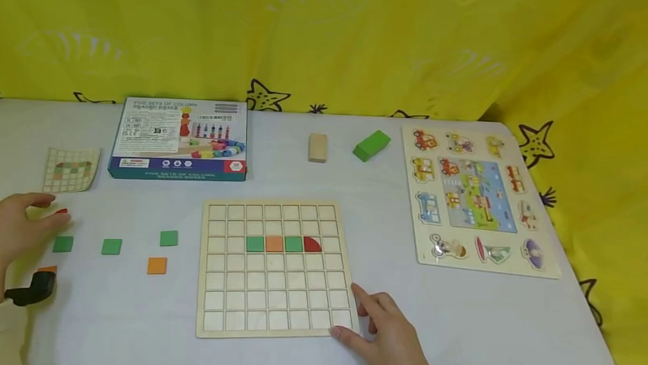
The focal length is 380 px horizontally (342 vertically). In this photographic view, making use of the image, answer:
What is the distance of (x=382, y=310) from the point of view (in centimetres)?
53.3

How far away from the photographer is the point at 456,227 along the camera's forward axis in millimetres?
671

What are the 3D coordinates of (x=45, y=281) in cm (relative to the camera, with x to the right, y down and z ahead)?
(-35.5, 14.2, 45.0)

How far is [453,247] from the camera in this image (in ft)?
2.13

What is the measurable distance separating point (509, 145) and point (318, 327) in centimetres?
51.8

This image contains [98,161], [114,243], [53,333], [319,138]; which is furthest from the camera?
[319,138]

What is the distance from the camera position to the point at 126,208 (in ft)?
1.86

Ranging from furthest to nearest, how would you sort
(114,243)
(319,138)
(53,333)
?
(319,138)
(114,243)
(53,333)

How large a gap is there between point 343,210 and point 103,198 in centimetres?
38.9

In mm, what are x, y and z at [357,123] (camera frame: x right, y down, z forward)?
(63, -127, 756)

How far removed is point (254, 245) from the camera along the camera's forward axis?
0.58 metres

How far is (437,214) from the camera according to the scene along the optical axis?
67.5 centimetres

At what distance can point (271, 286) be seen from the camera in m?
0.56

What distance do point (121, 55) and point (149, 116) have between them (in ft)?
0.41

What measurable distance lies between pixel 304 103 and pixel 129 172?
34.2cm

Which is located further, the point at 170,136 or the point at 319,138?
the point at 319,138

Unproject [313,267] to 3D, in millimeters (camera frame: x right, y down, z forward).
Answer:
(-18, 140, 589)

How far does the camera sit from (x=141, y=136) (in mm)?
604

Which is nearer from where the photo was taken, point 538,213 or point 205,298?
point 205,298

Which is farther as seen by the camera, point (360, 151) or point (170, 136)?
point (360, 151)

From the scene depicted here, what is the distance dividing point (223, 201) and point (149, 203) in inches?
4.70

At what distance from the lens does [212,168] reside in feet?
1.99

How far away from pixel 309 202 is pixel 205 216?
17.2cm
